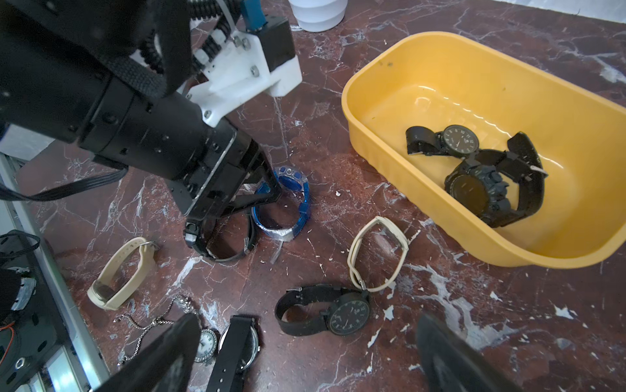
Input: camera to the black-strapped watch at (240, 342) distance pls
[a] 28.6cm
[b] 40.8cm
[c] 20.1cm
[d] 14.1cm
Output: [c] 20.1cm
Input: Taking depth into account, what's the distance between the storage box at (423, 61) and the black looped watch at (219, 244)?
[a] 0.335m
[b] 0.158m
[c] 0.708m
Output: [a] 0.335m
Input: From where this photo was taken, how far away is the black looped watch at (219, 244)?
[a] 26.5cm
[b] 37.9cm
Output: [a] 26.5cm
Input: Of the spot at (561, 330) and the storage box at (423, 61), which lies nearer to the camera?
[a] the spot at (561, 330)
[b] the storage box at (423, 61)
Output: [a] the spot at (561, 330)
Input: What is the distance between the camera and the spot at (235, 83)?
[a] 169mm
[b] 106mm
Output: [a] 169mm
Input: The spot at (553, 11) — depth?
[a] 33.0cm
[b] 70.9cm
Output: [a] 33.0cm
